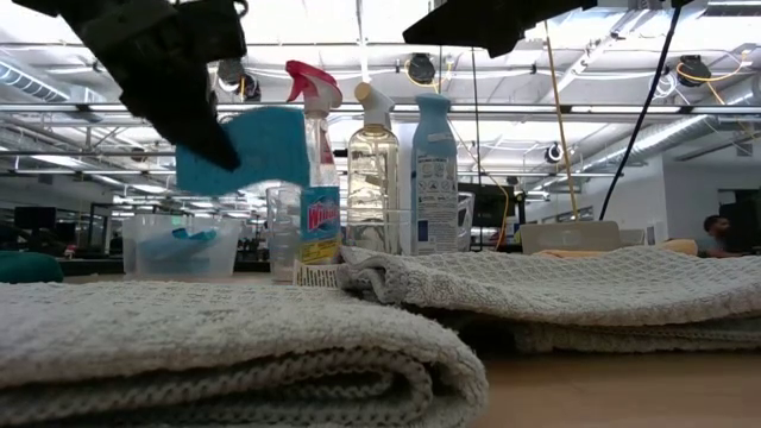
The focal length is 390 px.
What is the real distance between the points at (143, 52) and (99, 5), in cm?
7.7
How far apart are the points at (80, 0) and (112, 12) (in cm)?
9.5
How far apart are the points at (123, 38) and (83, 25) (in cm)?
2.1
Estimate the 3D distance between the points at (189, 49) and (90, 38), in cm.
11.3
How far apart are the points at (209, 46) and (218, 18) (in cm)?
3.0
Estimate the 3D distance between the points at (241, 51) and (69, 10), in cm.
12.4
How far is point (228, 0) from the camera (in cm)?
31.7
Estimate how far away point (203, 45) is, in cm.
32.7
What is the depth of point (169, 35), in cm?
29.6
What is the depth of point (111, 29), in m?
0.227
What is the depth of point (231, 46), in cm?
34.3
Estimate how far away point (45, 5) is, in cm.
32.0
